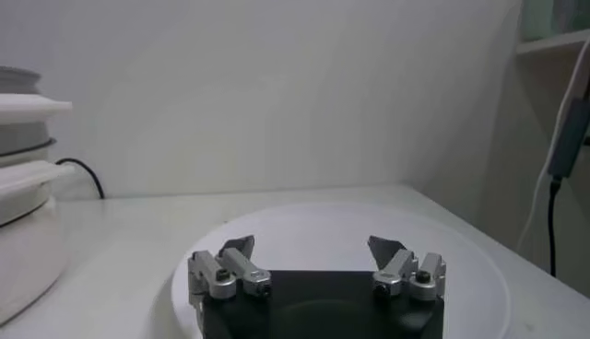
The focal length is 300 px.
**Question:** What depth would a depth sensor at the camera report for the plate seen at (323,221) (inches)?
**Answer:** 18 inches

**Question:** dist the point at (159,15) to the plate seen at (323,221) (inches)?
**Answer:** 18 inches

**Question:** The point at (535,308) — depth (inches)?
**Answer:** 11 inches

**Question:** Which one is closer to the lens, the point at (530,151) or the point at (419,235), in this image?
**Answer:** the point at (419,235)

